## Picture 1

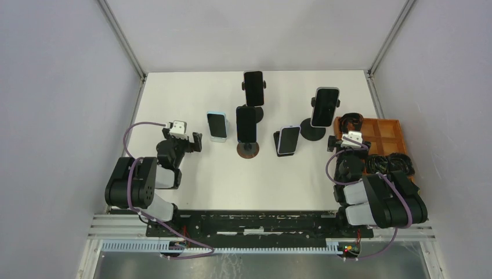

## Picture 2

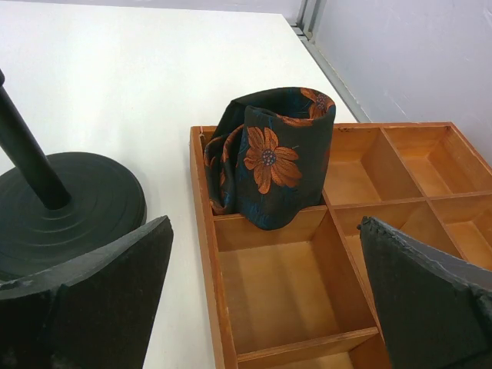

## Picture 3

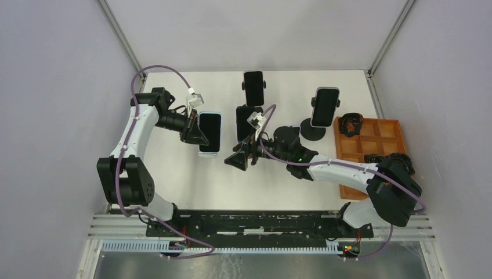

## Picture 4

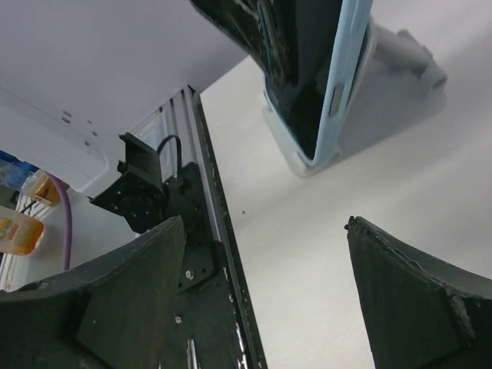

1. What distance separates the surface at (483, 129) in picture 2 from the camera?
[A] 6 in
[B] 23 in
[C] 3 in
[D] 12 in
D
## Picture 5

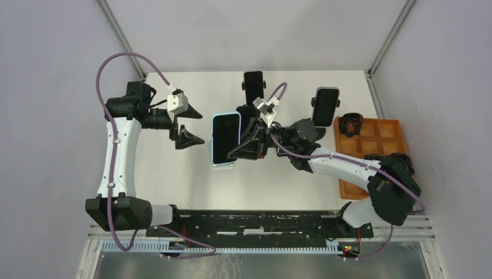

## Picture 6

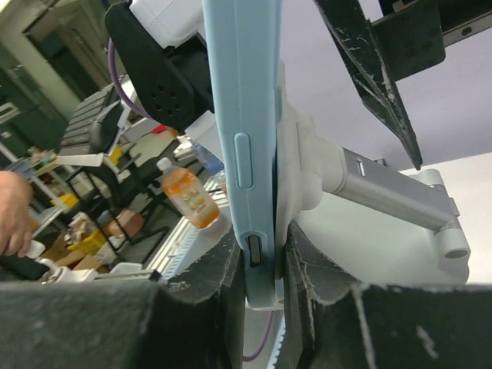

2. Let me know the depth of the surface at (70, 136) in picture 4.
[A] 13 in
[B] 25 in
A
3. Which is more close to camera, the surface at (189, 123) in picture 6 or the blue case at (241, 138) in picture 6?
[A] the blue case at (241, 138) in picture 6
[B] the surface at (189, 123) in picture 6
A
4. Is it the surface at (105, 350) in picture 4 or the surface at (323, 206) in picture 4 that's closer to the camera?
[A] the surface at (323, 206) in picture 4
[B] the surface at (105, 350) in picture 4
B
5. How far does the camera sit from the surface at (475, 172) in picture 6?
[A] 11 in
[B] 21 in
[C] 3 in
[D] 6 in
B
